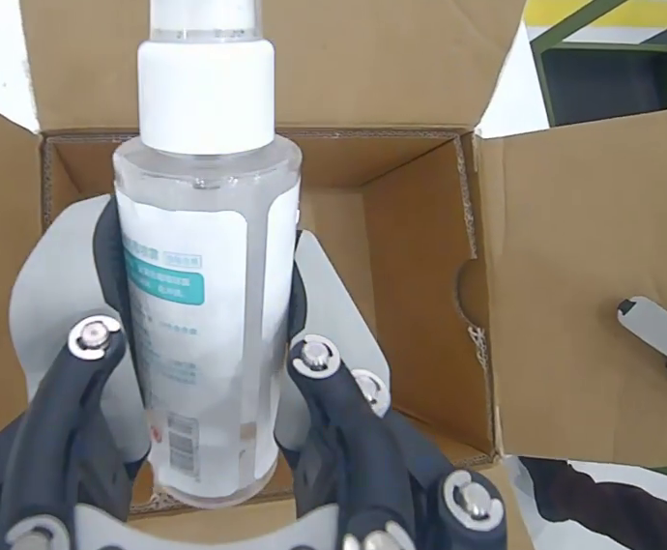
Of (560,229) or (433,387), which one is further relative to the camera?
(433,387)

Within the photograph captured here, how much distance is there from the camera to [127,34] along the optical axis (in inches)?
8.74

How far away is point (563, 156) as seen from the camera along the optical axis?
352 millimetres

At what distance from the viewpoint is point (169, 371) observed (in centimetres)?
10.9

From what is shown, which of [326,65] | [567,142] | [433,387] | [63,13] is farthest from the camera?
[433,387]

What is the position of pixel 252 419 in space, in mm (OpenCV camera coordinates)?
(-21, 38, 123)

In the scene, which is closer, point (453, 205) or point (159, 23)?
point (159, 23)

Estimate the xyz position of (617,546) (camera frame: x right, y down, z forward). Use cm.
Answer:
(75.2, 72.6, 142.7)

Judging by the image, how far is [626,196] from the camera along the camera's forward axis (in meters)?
0.340

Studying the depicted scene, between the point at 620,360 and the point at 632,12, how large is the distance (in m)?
1.826

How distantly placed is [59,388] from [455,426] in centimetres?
37.2

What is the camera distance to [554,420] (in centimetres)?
36.1

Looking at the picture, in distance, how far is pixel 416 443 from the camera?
0.093m

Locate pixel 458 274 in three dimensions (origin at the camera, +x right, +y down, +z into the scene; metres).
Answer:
(0.094, -0.001, 0.388)

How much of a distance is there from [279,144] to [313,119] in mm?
215

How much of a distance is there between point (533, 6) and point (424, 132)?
1.439 m

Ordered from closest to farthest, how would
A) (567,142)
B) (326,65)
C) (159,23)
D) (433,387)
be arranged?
(159,23) → (326,65) → (567,142) → (433,387)

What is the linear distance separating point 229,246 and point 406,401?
1.295 feet

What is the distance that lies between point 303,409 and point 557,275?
0.306m

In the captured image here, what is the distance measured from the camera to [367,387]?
99mm

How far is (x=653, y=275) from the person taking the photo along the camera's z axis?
1.102 ft

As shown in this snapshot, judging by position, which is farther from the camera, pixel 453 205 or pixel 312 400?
pixel 453 205

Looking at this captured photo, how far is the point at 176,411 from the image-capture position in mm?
114
